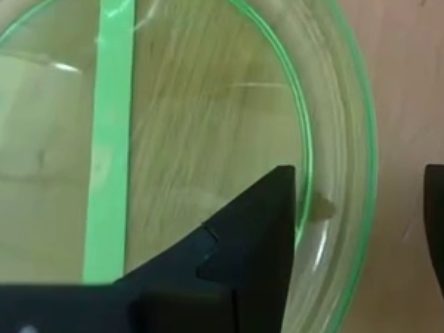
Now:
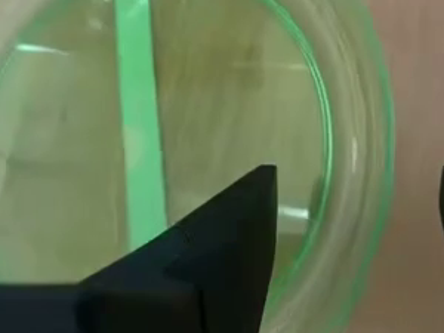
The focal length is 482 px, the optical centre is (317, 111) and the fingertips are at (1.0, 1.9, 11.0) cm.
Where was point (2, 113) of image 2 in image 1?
out of view
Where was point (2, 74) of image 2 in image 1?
out of view
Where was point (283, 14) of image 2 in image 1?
[273, 32]
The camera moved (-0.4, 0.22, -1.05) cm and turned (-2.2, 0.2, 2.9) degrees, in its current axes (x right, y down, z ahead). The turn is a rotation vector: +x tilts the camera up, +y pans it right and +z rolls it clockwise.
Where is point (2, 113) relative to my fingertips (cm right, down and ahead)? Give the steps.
Same point in image 1: out of view, so can't triangulate
Depth: about 15.6 cm
Right of the camera = (x - centre x) * depth / focal length = (2 - 317) * 15.6 / 482 = -10.2 cm
Down from the camera = (y - centre y) * depth / focal length = (113 - 111) * 15.6 / 482 = 0.1 cm
From the fingertips = (right, down, depth) - fingertips = (-10.2, 0.1, 15.6) - (1.0, 1.9, 11.0) = (-11.2, -1.8, 4.6) cm
Between the fingers? no
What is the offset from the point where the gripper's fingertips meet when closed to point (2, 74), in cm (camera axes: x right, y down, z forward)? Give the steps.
Same point in image 1: out of view, so can't triangulate
Depth: about 15.9 cm
Right of the camera: about -10.6 cm
Down from the camera: about -1.2 cm
From the fingertips = (right, down, depth) - fingertips = (-10.6, -1.2, 15.9) - (1.0, 1.9, 11.0) = (-11.6, -3.1, 4.9) cm
Between the fingers? no
